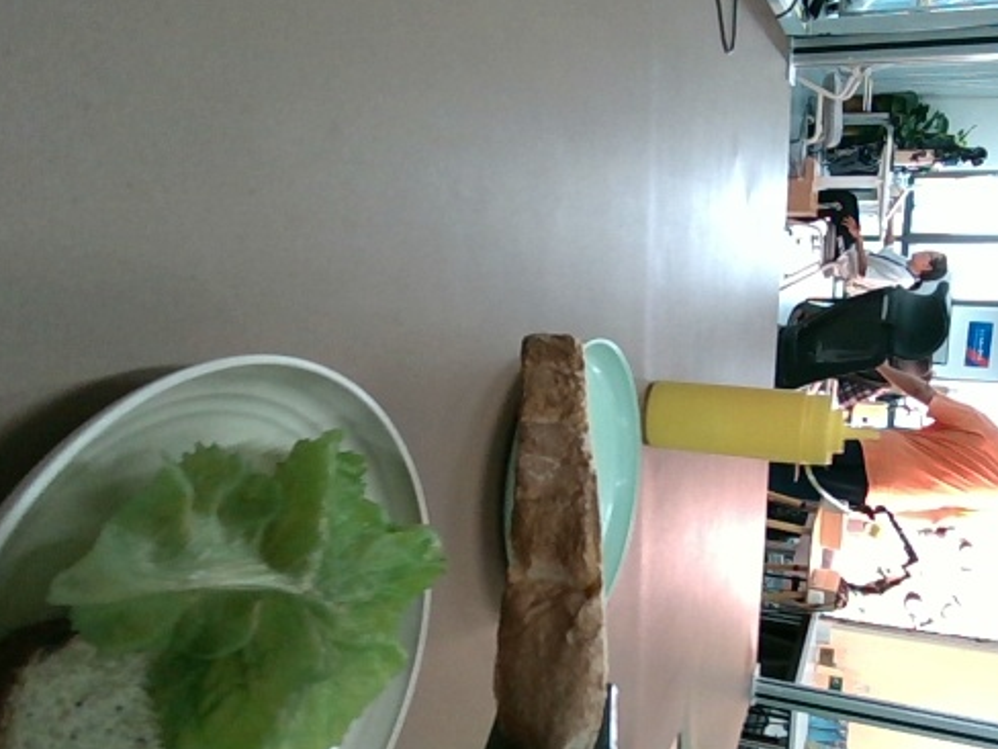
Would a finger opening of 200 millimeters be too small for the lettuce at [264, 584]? nope
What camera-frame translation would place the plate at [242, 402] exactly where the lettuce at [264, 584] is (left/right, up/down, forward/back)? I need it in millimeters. right by 24 millimeters, down by 56 millimeters, back by 37 millimeters
